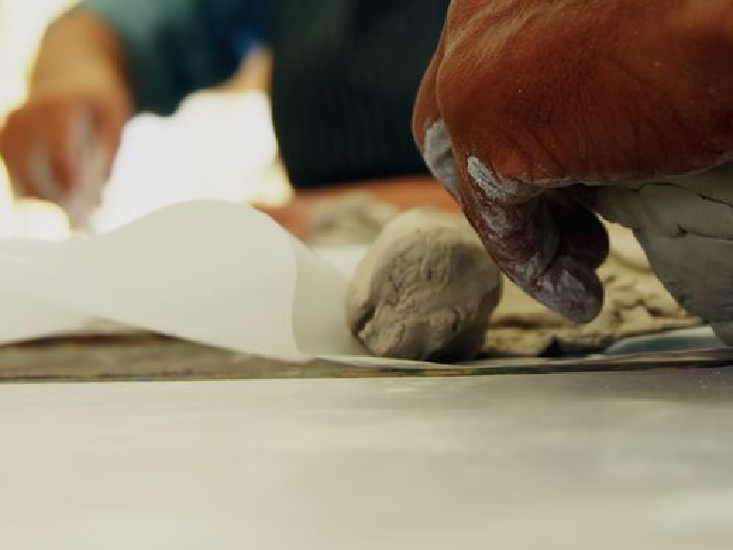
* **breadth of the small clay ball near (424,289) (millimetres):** 44
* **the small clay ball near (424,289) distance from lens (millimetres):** 534
